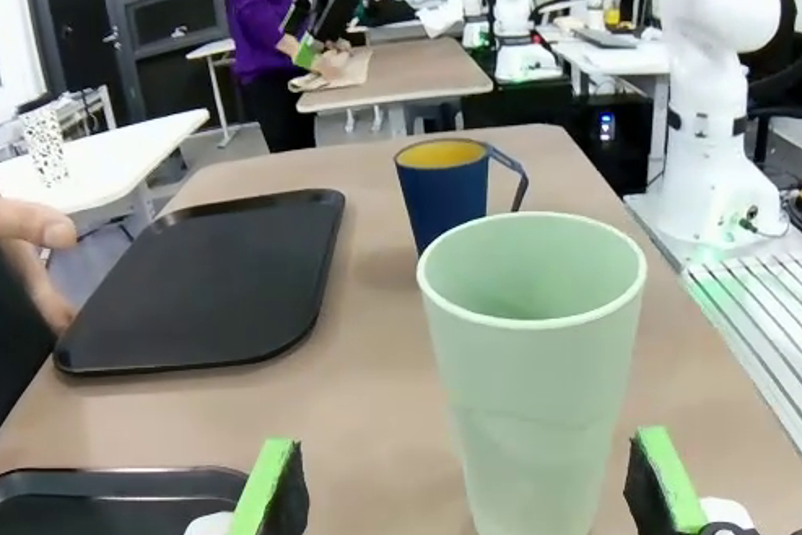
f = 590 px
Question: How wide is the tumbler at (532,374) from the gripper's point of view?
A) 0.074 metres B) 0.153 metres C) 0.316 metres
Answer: A) 0.074 metres

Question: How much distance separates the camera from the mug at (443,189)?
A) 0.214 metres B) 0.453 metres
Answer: B) 0.453 metres

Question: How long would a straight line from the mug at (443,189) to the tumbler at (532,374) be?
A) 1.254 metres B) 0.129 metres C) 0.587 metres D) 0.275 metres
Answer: D) 0.275 metres

